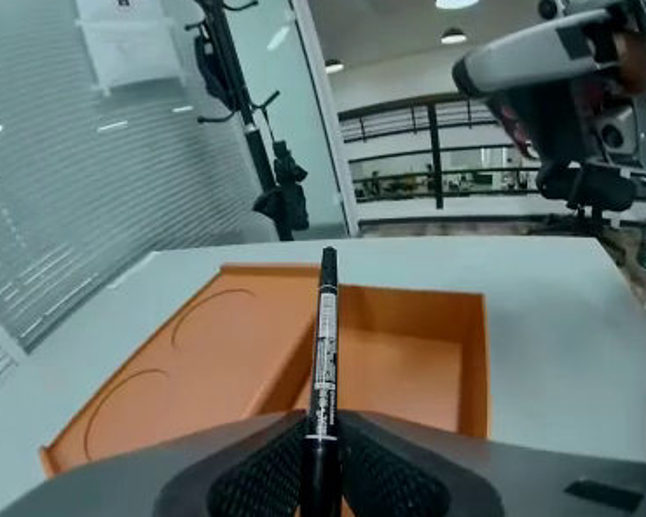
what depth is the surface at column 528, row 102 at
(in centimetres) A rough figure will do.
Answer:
13 cm.
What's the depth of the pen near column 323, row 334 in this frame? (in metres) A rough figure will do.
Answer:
0.12 m.
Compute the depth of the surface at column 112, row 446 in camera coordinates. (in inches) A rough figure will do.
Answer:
5 in.
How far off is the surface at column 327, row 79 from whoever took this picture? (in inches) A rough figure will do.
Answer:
73 in.
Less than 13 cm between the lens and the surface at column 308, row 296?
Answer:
No.
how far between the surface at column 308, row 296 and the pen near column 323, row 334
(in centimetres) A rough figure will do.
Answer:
9 cm.
